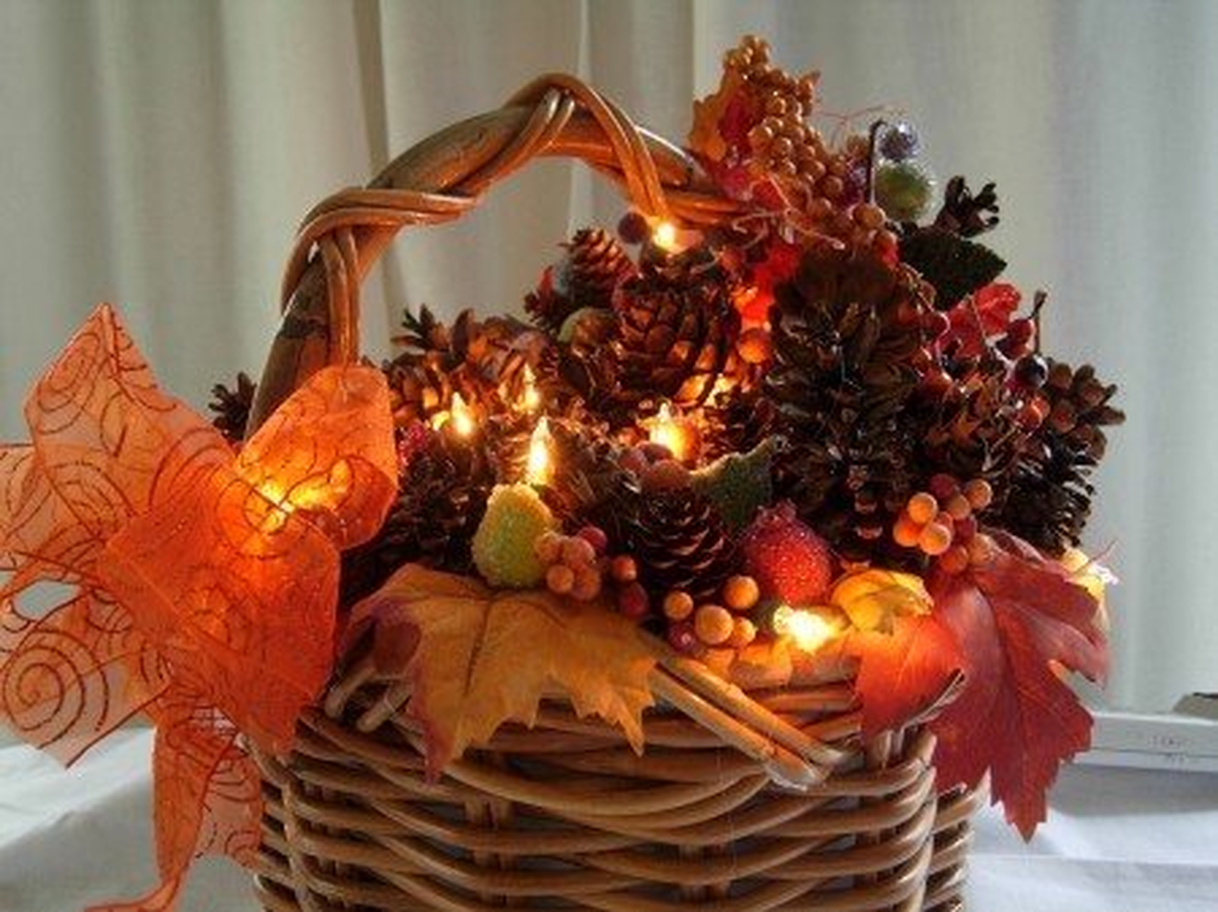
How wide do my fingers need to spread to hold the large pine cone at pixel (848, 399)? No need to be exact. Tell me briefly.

Just about 40 mm.

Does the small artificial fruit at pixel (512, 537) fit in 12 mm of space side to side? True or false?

False

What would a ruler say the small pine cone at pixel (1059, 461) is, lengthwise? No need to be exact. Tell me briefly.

Around 60 mm, longest side.

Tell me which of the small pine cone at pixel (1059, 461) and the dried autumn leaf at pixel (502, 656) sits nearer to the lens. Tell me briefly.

Should be the dried autumn leaf.

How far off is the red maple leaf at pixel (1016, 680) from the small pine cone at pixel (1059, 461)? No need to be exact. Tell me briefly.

That's roughly 94 mm.

